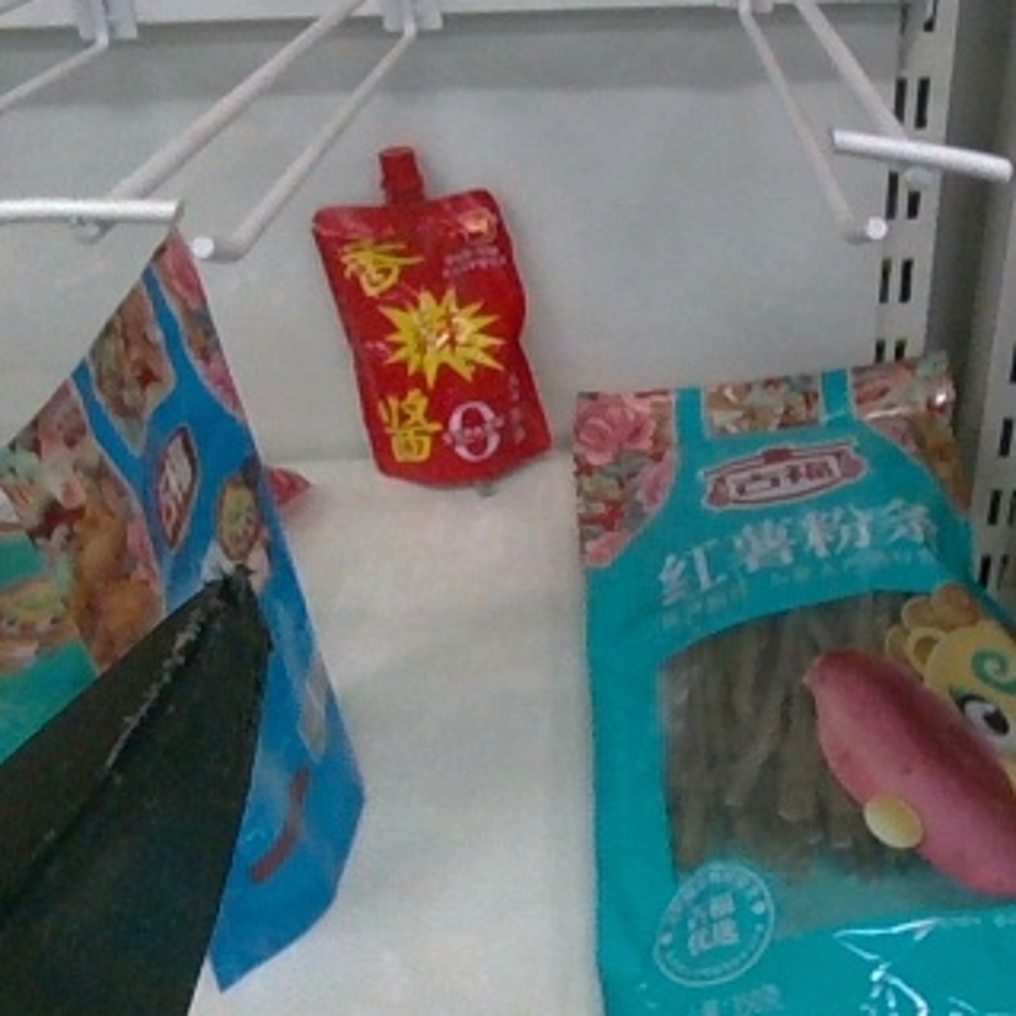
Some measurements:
1. Give the teal noodle packet's coordinates in the camera frame, in cm, with axes x forward, y left, z up.
(44.5, -7.5, -14.4)
2. What is the position of the red pouch in cm, measured from the camera along the axes x forward, y left, z up?
(64.3, 11.9, 0.6)
